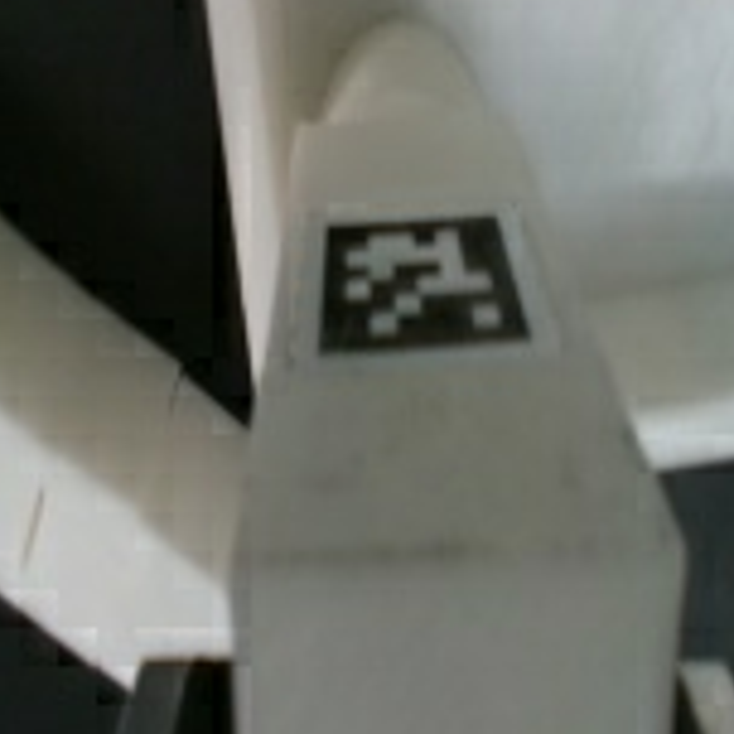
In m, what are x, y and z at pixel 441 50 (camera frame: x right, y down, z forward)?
(0.013, -0.032, 0.134)

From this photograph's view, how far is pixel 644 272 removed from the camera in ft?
0.49

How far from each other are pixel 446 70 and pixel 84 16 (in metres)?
0.07

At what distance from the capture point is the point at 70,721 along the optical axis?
0.608ft

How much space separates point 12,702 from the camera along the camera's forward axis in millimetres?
184

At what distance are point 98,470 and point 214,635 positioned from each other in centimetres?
2.7

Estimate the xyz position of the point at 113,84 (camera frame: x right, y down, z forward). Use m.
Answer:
(-0.047, -0.030, 0.142)

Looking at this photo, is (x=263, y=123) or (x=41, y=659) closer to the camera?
(x=263, y=123)

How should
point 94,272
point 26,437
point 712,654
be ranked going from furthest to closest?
1. point 712,654
2. point 94,272
3. point 26,437

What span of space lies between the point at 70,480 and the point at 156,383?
0.02 metres

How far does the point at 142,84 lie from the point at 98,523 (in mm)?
46

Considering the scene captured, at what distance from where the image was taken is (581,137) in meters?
0.14

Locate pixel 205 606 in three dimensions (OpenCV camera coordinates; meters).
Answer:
(-0.029, 0.024, 0.140)

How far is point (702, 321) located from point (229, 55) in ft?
0.31

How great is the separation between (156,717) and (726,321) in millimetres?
117

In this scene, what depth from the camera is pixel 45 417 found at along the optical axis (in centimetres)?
13.3

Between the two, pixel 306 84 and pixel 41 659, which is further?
pixel 41 659

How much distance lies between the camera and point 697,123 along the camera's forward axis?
0.14m

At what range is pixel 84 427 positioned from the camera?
137 mm

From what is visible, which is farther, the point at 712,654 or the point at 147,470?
the point at 712,654

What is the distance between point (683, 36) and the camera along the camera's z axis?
135mm

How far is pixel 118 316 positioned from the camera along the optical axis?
0.15 metres

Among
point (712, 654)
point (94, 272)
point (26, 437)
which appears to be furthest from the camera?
point (712, 654)
